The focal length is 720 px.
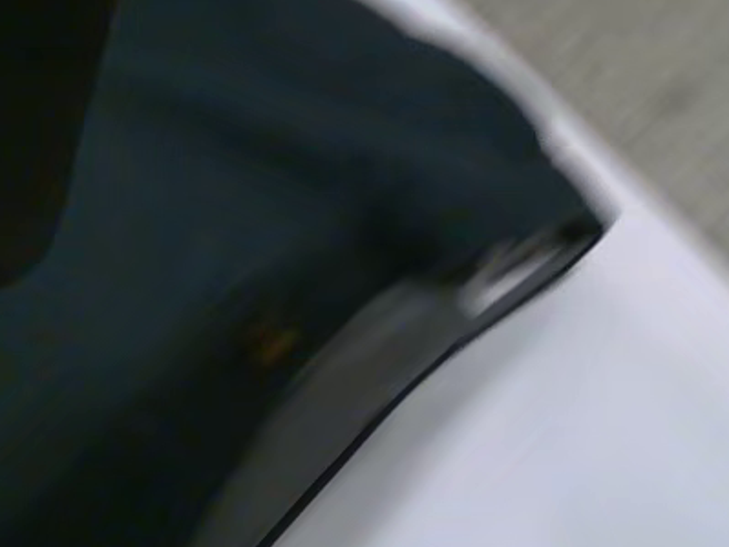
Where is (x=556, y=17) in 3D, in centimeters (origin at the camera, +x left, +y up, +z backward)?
(-16.2, 21.7, -58.6)

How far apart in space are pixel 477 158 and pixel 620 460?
0.161 m

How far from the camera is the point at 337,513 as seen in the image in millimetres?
258

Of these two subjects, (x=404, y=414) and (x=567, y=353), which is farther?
(x=567, y=353)

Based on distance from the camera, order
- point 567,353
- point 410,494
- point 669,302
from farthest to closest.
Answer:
1. point 669,302
2. point 567,353
3. point 410,494

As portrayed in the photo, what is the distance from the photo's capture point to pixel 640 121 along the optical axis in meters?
0.574

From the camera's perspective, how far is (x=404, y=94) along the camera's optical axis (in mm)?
367

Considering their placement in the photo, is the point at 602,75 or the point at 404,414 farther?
the point at 602,75

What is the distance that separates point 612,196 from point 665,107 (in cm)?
9.2

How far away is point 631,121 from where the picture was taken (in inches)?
22.77

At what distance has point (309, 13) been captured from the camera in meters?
0.380

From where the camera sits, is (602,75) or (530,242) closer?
(530,242)

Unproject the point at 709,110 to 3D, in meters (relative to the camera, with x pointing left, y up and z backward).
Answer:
(-0.271, 0.128, -0.537)

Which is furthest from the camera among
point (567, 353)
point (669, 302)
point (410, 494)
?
point (669, 302)

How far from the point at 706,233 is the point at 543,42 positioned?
8.34 inches

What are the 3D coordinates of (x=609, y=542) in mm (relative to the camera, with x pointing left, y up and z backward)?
(-105, -115, -307)

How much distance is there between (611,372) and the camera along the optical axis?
386 millimetres

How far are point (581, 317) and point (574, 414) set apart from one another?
0.075 m

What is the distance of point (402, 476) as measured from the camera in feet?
0.915

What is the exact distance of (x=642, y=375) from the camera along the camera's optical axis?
0.399 meters

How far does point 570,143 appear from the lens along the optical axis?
0.573 metres

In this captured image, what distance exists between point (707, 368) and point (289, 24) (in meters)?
0.327

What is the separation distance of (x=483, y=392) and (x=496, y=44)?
0.396 meters
